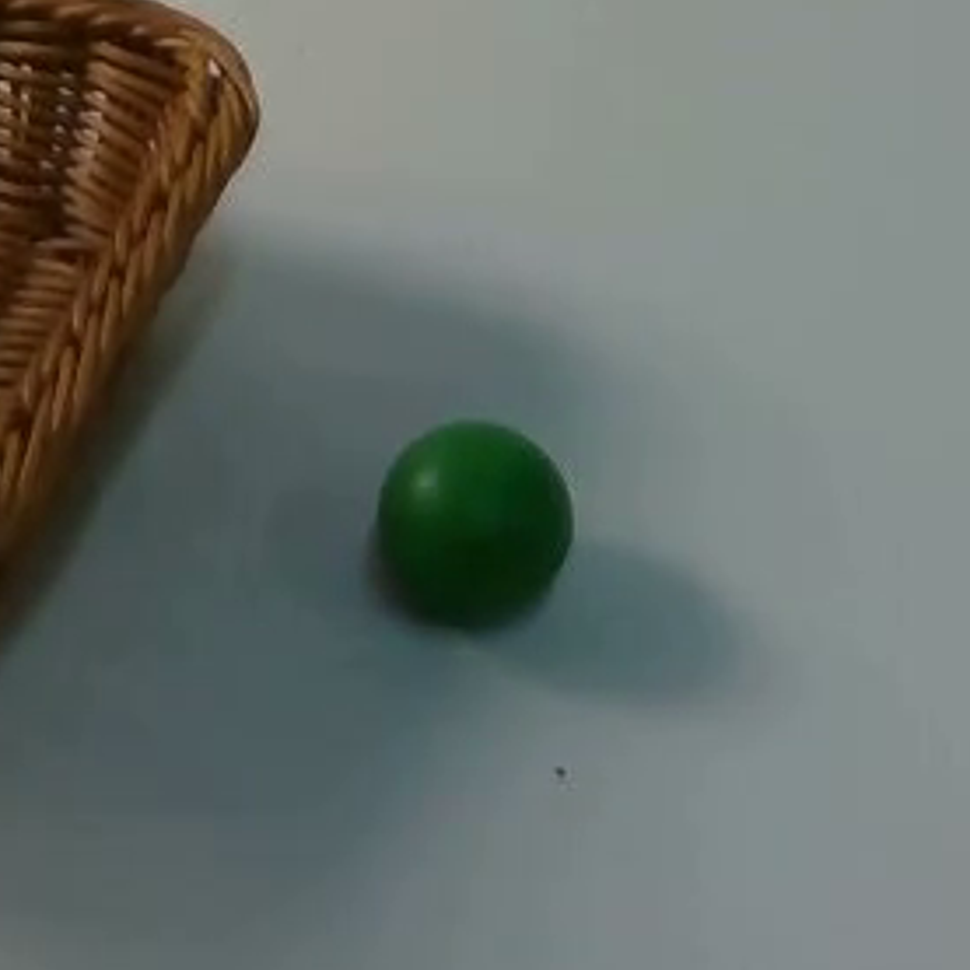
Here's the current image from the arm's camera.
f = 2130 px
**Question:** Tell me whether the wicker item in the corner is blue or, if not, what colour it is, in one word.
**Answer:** Brown

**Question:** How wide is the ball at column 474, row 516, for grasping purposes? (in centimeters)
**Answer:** 4.5 centimetres

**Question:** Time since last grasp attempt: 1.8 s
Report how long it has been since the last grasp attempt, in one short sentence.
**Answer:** It has been 1.8 s since the last grasp attempt.

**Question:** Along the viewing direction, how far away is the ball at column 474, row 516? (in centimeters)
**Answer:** 47.2 centimetres

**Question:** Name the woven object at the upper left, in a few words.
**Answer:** A wicker basket

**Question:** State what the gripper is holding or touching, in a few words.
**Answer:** Nothing visible

